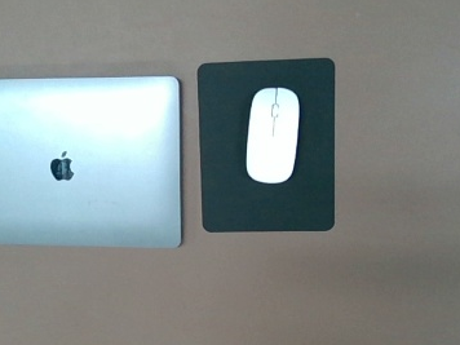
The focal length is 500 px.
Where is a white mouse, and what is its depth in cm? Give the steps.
Position in the image: (275, 105)
Edge pixels: (268, 183), (276, 88)
Size in the image = sqrt((276 - 268)^2 + (183 - 88)^2) = 95 px
Physical size ≈ 11.4 cm
Depth = focal length * physical size / size in the image = 500 * 11.4 / 95 = 60.0 cm
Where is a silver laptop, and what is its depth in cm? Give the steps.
Position in the image: (63, 162)
Edge pixels: (61, 79), (64, 245)
Size in the image = sqrt((64 - 61)^2 + (245 - 79)^2) = 166 px
Physical size ≈ 21.0 cm
Depth = focal length * physical size / size in the image = 500 * 21.0 / 166 = 63.3 cm
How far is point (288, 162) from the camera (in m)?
0.607
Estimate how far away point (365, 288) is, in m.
0.634
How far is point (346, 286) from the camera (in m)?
0.635
